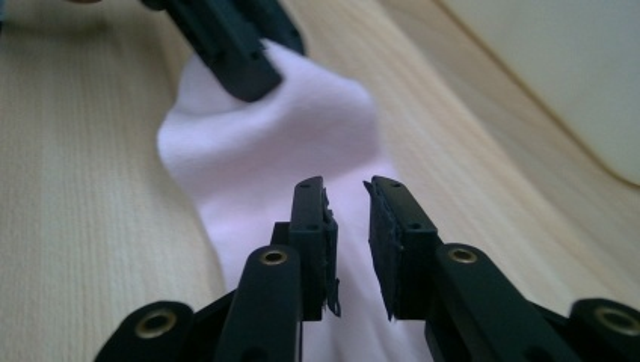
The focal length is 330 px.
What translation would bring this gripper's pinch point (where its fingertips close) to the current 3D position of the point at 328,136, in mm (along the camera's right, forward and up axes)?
(-5, 23, 25)

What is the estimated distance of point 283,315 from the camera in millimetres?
52

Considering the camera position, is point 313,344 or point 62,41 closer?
point 313,344

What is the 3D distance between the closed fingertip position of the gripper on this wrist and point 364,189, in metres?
0.036

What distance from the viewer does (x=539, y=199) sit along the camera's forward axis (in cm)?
15.4

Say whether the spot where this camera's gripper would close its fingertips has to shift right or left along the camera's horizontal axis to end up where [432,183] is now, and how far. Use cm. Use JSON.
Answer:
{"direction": "right", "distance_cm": 4.5}

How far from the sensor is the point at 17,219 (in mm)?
135

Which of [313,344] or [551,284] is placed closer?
[313,344]

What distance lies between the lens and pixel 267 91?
0.371ft

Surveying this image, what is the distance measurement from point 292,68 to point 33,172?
12.9 centimetres

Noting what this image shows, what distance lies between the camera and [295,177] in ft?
0.458

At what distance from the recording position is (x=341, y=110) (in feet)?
0.425

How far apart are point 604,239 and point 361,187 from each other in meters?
0.110

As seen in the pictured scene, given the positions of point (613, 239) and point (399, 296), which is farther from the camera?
point (613, 239)

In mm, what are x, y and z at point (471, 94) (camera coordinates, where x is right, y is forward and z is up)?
(88, 188, 50)

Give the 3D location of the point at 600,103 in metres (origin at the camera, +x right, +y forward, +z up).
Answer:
(0.132, 0.154, 0.037)

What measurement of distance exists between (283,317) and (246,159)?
0.085m

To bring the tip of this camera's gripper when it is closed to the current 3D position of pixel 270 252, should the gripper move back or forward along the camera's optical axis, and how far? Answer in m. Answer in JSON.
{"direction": "back", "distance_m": 0.045}

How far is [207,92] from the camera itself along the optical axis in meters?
0.124

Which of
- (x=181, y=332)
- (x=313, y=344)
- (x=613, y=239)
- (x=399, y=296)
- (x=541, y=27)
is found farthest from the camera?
(x=541, y=27)

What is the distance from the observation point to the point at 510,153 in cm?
16.8

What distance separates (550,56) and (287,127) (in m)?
0.145

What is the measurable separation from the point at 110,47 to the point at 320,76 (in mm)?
150

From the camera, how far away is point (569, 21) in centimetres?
15.3

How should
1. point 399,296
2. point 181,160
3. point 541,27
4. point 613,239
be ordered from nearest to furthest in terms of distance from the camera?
point 399,296 < point 181,160 < point 613,239 < point 541,27

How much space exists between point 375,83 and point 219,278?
0.435ft

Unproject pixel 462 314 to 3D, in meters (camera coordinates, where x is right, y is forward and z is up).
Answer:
(0.024, 0.056, -0.023)
